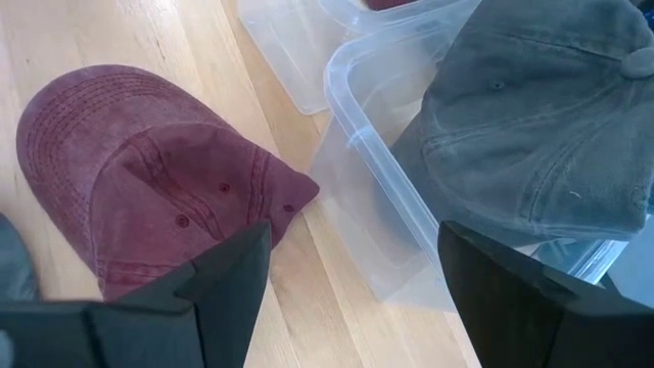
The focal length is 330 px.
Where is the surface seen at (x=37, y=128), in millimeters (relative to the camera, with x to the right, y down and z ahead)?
(-207, -41, 233)

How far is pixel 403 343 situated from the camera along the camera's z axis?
0.954ft

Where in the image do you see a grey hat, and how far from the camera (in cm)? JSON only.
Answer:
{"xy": [542, 133], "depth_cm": 19.4}

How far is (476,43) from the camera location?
0.21 m

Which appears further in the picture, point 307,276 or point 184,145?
point 307,276

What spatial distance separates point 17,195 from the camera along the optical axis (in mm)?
242

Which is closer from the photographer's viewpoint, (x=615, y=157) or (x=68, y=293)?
(x=615, y=157)

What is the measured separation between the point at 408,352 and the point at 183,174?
238mm

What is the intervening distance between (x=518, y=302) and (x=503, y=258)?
0.038 feet

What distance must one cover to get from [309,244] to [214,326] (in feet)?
0.77

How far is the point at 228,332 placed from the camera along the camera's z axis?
0.235 feet

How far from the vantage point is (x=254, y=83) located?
341mm

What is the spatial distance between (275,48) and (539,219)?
12.03 inches

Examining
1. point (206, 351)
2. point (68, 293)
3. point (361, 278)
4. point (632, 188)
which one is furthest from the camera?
point (361, 278)

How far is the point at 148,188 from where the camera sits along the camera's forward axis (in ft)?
0.69

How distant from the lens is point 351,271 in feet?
0.99

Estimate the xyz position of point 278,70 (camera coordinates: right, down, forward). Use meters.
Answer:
(-0.054, -0.124, 0.356)

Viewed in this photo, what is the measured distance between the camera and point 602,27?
0.18 meters
